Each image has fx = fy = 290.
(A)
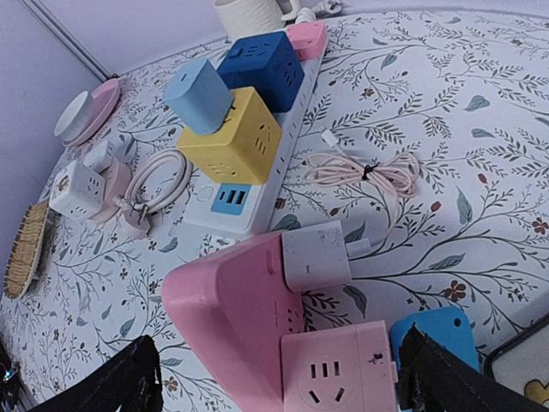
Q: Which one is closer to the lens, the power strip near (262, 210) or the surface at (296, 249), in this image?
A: surface at (296, 249)
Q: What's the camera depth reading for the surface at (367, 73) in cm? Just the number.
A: 30.2
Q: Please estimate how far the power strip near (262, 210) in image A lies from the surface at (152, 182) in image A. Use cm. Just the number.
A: 19.4
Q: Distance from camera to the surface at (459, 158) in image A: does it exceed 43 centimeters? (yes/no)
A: no
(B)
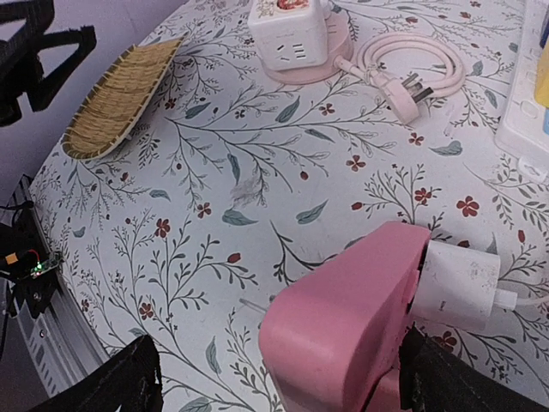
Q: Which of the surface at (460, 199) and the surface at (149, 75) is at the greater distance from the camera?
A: surface at (149, 75)
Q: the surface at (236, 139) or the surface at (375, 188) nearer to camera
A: surface at (375, 188)
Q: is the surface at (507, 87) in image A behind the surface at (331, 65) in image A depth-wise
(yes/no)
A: no
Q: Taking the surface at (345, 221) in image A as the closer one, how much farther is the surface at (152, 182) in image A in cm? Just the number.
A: 12.9
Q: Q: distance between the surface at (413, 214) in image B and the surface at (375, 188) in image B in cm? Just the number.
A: 3.5
